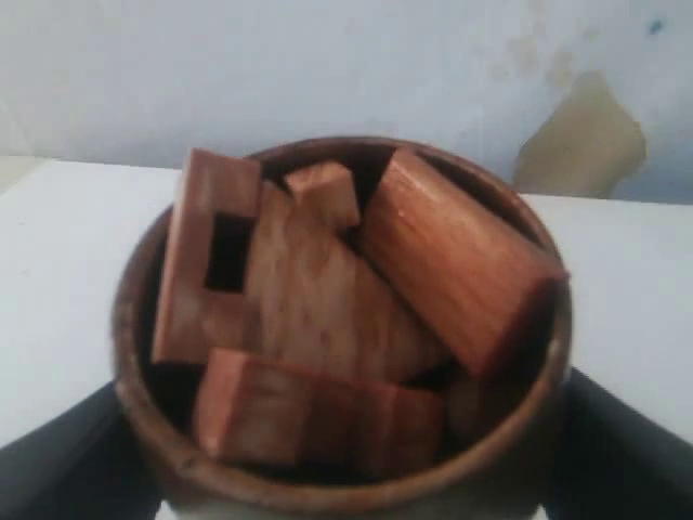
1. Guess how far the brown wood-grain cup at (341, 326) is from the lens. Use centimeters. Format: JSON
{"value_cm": 9.0}
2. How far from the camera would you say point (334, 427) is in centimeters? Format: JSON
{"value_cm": 8.1}
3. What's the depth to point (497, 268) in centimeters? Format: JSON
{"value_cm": 8.5}
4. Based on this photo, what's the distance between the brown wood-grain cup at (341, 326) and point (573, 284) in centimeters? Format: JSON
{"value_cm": 37.6}
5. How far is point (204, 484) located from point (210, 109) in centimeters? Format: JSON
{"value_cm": 52.0}
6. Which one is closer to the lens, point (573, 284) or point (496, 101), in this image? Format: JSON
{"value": "point (573, 284)"}
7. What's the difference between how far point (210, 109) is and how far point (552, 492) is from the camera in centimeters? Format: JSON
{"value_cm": 44.8}
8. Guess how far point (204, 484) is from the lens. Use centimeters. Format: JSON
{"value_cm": 6.6}
